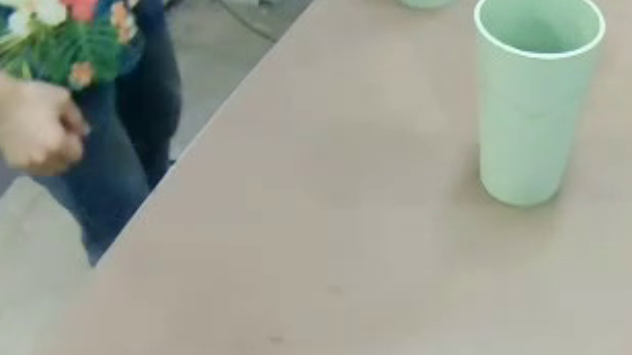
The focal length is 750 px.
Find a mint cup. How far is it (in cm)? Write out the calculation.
Pixel: (538, 27)
Edge pixels: (482, 95), (586, 91)
Size in the image = sqrt((586 - 482)^2 + (95 - 91)^2) = 104 px
Physical size: about 7.2 cm
Distance from the camera = focal length * physical size / size in the image = 750 * 7.2 / 104 = 51.9 cm
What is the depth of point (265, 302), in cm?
54.3
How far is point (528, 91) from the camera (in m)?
0.480
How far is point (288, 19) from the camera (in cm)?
219.9
